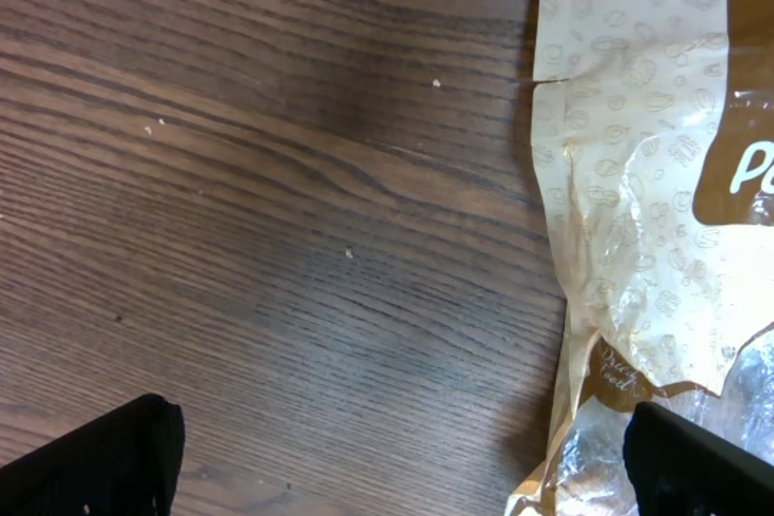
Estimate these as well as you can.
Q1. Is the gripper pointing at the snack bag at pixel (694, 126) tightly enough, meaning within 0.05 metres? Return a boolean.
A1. false

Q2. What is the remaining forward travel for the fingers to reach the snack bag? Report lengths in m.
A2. 0.044

